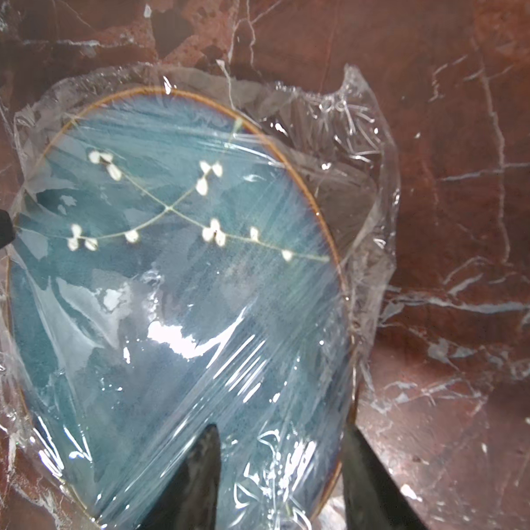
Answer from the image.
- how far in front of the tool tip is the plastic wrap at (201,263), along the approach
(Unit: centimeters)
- Around 6.8 cm to go.
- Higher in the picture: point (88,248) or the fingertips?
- Point (88,248) is higher in the picture.
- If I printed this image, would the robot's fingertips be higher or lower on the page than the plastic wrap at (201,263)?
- The robot's fingertips are lower in the image.
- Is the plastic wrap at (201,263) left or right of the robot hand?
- Left, that's it.
